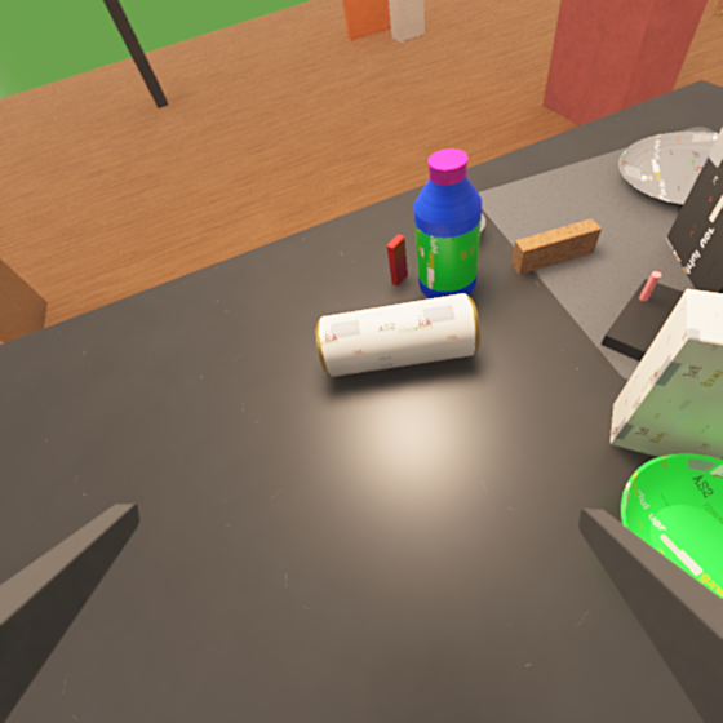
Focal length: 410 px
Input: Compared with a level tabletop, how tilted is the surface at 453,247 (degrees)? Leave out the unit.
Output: 90
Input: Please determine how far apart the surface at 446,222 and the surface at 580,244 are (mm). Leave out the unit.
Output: 159
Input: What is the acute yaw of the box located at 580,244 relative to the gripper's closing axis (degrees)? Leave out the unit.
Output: 14
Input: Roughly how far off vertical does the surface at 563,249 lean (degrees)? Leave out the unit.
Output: 0
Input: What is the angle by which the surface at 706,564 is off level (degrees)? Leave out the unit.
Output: 0
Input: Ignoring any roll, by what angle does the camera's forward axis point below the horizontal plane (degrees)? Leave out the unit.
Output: 52
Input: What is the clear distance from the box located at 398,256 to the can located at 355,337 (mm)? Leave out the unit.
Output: 62
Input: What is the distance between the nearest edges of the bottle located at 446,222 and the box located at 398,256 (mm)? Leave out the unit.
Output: 13
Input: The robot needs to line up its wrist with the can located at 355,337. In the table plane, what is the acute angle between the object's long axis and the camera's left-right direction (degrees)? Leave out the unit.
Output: 4
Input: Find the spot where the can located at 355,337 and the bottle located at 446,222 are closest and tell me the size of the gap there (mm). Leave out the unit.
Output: 29
